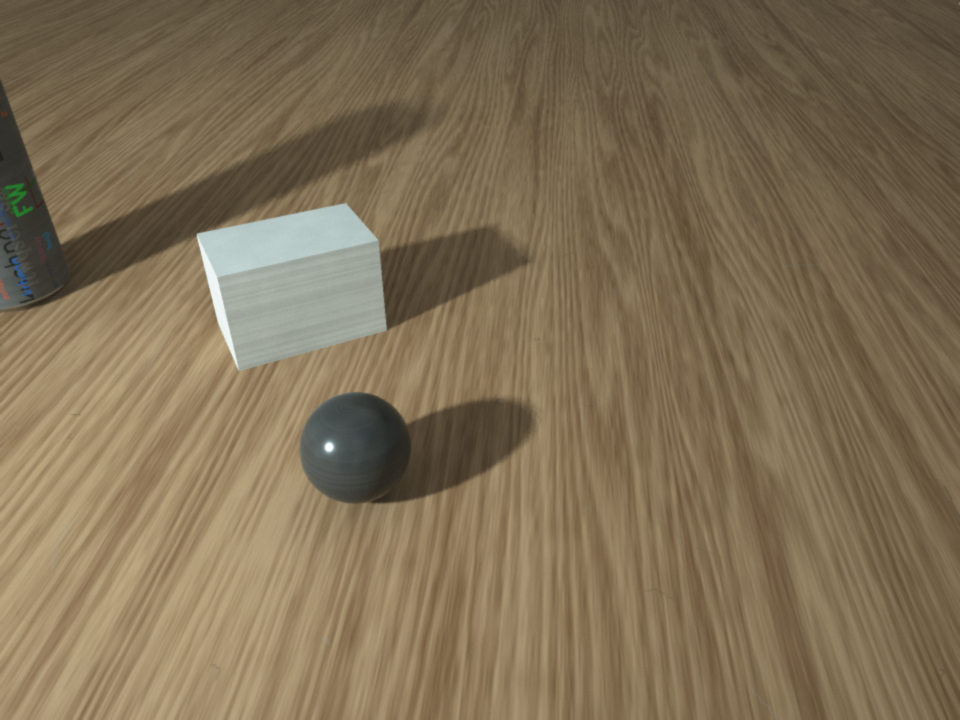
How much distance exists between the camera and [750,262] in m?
0.426

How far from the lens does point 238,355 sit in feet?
1.123

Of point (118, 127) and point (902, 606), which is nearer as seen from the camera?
point (902, 606)

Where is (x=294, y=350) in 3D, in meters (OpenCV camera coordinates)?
(-0.086, -0.004, 0.354)

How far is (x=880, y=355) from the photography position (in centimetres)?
35.4

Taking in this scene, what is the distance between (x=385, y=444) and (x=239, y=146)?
394 mm

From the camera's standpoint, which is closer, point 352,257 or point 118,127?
point 352,257

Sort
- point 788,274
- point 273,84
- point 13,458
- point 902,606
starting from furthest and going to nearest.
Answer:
point 273,84 → point 788,274 → point 13,458 → point 902,606

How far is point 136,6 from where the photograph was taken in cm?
97.2

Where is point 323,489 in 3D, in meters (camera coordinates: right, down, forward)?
(-0.054, 0.045, 0.264)

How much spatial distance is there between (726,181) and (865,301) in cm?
15.7

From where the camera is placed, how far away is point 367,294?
35.7cm

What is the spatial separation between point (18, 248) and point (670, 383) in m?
0.316

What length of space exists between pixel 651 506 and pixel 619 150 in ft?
1.164

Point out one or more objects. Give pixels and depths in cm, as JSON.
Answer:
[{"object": "block", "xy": [294, 283], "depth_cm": 33.6}]

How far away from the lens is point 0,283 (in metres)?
0.374

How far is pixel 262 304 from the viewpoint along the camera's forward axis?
33.4 cm

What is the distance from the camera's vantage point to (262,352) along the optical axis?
1.139ft
